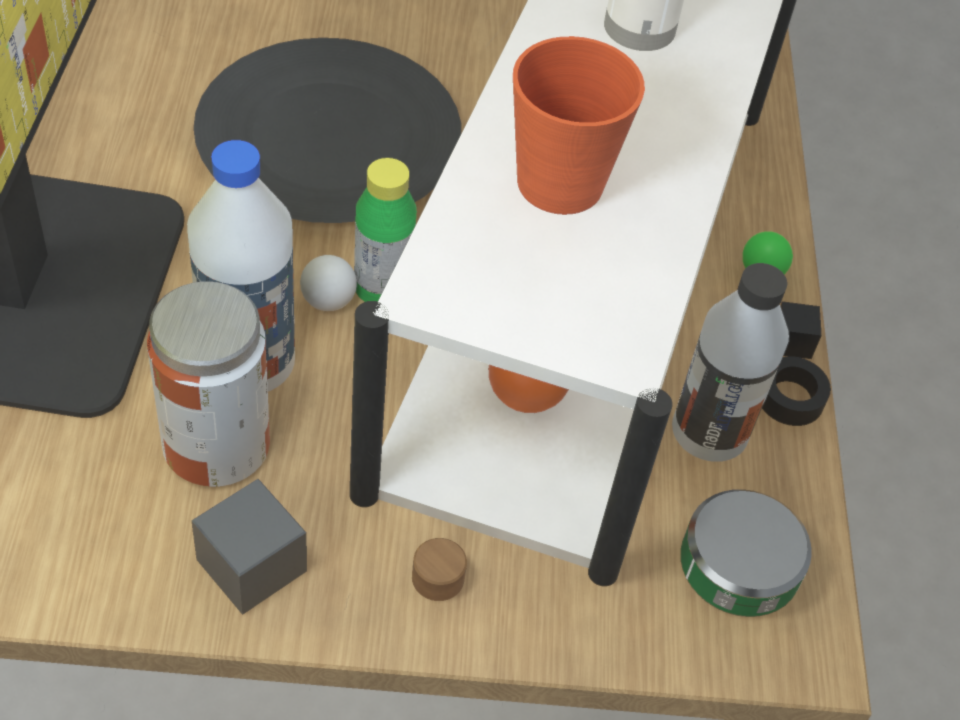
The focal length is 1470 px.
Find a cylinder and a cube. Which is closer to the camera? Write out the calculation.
Cylinder: at (439, 569), depth ≈ 97.4 cm
Cube: at (802, 329), depth ≈ 112.4 cm
Compare the depths: 97.4 < 112.4
Closer to the camera: cylinder
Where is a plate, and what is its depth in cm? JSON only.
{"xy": [329, 121], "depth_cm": 125.6}
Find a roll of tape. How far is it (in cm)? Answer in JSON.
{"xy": [805, 379], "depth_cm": 112.0}
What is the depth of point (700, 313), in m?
1.16
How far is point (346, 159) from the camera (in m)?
1.23
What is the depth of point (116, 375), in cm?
106.7
